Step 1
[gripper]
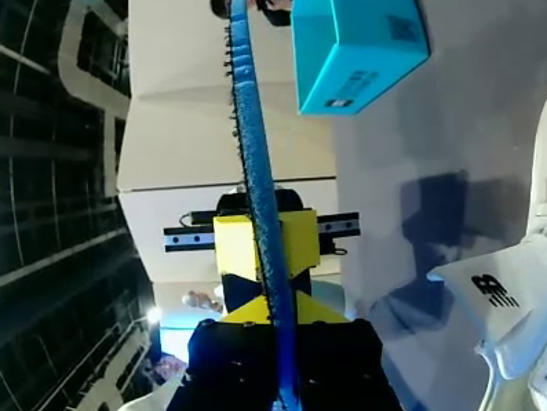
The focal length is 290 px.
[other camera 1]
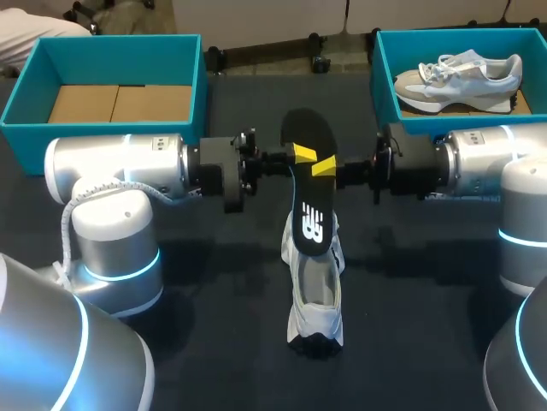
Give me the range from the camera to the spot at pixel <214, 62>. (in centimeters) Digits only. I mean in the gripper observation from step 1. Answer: 170
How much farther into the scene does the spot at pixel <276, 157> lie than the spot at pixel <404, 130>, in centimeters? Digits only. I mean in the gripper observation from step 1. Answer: 123
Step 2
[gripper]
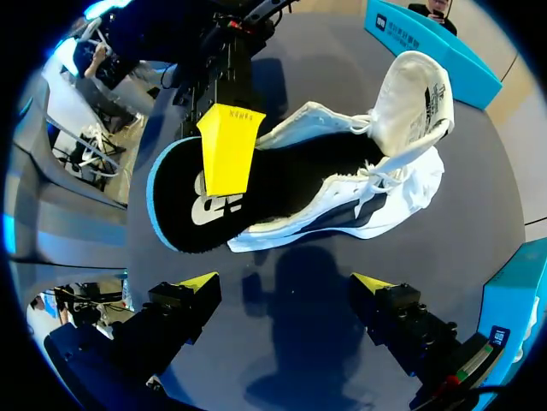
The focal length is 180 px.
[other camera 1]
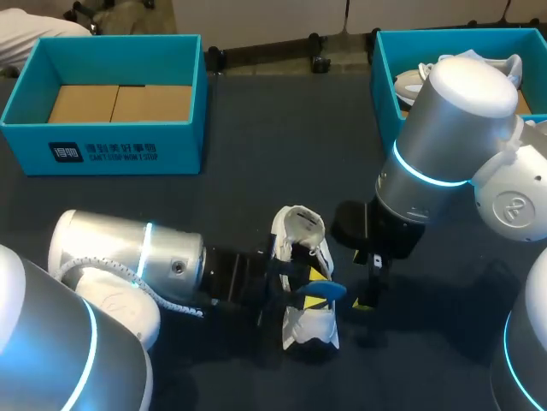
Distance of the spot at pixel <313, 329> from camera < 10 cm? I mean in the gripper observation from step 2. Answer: no
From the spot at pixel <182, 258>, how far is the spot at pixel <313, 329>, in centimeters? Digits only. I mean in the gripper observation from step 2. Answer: 20
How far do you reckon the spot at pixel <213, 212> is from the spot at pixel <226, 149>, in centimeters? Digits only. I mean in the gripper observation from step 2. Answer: 3
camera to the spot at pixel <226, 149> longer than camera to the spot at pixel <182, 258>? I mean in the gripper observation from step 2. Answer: no
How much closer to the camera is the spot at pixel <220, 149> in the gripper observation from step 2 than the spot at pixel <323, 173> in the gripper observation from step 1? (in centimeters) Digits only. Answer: 160
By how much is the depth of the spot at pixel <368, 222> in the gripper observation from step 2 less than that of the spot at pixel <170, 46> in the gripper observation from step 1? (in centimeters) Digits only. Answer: 147
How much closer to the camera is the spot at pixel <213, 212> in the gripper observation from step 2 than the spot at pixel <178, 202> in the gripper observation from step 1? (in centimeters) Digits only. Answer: 157
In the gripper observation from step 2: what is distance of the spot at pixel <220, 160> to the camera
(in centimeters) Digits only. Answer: 7
